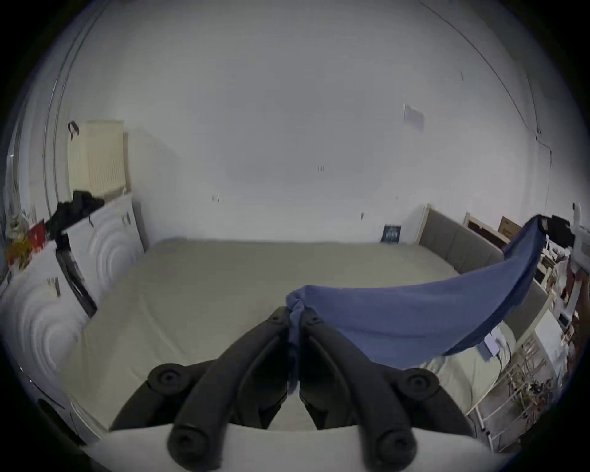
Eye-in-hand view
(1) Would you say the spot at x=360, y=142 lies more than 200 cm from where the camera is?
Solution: no
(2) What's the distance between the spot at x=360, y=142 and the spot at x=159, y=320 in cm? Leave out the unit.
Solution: 135.9
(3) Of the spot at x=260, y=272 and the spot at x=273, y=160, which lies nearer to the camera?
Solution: spot at x=260, y=272
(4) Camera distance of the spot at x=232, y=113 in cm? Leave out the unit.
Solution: 79.1
